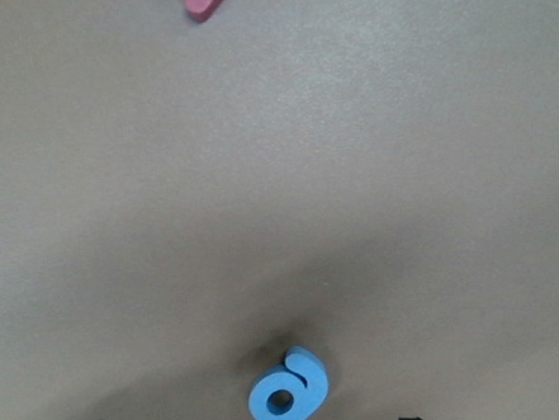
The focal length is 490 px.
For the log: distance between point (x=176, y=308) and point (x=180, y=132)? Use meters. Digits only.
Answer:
0.068
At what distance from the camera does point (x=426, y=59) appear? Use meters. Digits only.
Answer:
0.183
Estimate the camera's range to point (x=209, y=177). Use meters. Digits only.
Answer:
0.188
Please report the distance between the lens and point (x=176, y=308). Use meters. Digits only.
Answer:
0.193
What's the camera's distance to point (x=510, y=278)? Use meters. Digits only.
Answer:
0.191
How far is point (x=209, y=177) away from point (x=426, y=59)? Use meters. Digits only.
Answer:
0.091
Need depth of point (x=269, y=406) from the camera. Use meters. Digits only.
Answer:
0.186
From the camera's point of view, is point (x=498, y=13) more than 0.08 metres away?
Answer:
yes
